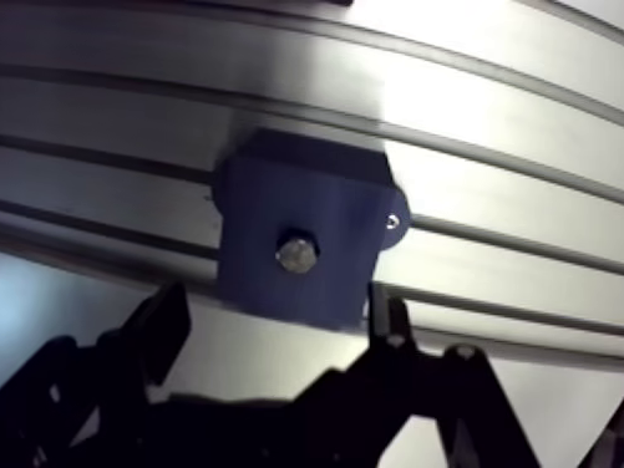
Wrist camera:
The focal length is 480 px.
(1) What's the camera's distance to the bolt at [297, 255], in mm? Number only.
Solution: 212
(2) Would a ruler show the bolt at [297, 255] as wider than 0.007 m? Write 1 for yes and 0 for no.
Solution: 1
